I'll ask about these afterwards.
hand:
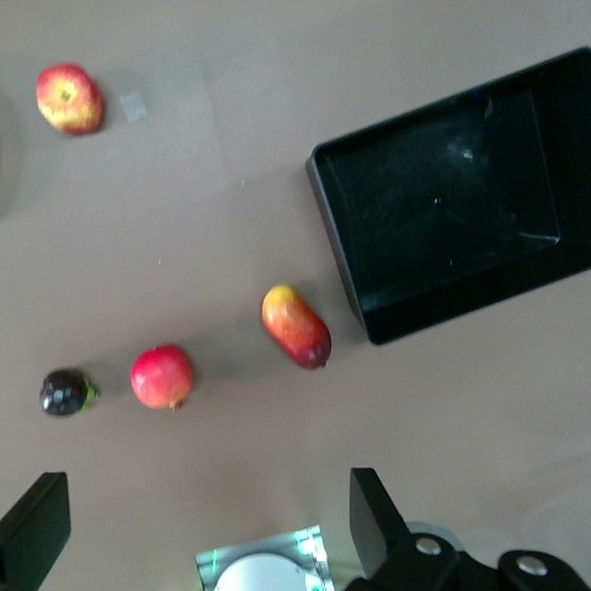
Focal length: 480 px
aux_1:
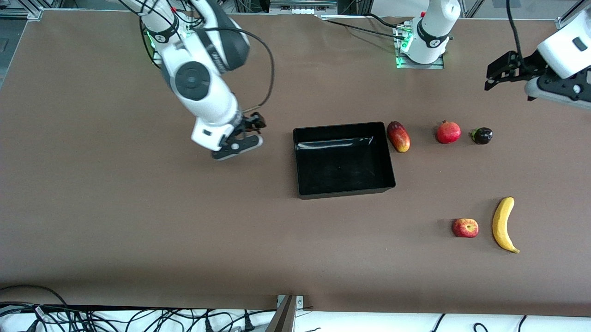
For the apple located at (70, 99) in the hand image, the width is 70mm.
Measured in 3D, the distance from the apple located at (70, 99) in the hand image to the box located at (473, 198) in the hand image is 509mm.
